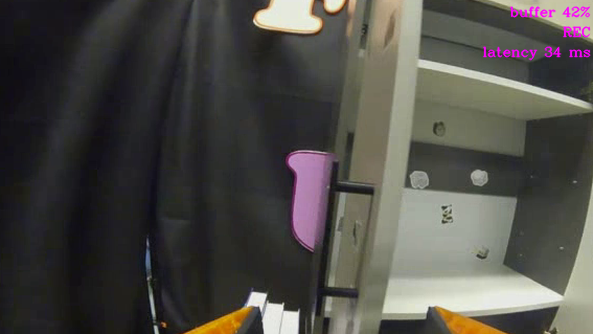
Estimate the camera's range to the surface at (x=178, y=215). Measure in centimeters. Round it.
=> Approx. 65 centimeters.
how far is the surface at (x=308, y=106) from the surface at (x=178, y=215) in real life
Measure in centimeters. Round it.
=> Approx. 36 centimeters.
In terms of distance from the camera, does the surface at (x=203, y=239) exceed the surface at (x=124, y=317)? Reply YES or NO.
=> YES.
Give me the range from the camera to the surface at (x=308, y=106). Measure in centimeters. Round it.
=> Approx. 67 centimeters.
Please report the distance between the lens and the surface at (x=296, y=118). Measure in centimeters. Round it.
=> Approx. 67 centimeters.
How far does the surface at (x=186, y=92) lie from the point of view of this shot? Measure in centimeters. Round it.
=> Approx. 66 centimeters.
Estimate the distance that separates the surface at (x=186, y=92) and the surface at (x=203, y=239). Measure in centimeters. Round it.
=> Approx. 35 centimeters.
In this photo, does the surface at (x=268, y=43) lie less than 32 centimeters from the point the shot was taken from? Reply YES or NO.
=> NO.
